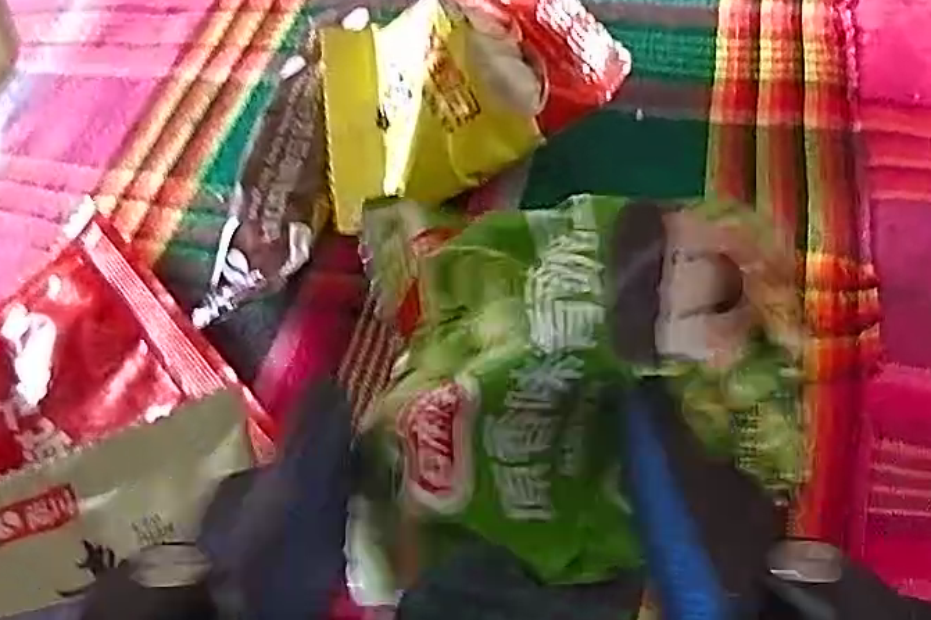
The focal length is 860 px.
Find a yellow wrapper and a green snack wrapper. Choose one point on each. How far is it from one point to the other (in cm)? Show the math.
Yellow wrapper: pixel (418, 118), depth ≈ 16.7 cm
Green snack wrapper: pixel (526, 312), depth ≈ 11.7 cm
Difference in the image plane ≈ 3.6 cm
Depth difference = 16.7 - 11.7 = 5.0 cm
Distance = √(difference in the image plane² + depth difference²) = √(3.6² + 5.0²) = 6.2 cm
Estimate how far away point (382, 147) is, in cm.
17.9
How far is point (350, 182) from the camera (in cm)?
17.4
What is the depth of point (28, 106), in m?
0.226
